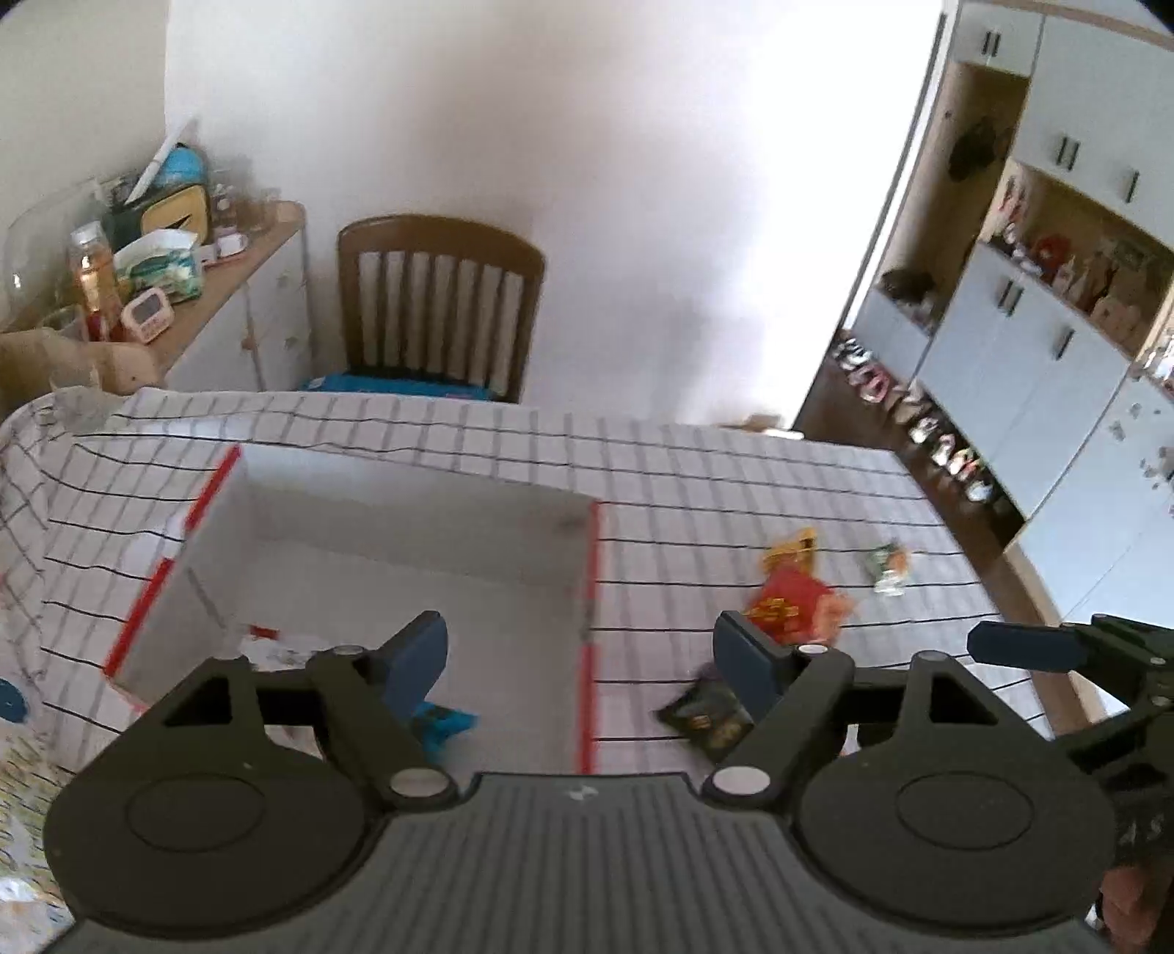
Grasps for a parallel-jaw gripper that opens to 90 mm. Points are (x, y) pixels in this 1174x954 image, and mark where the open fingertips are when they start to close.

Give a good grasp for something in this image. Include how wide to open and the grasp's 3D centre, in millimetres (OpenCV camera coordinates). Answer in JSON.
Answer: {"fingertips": [[860, 550], [908, 594]], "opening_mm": 70, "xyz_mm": [310, 85, 497]}

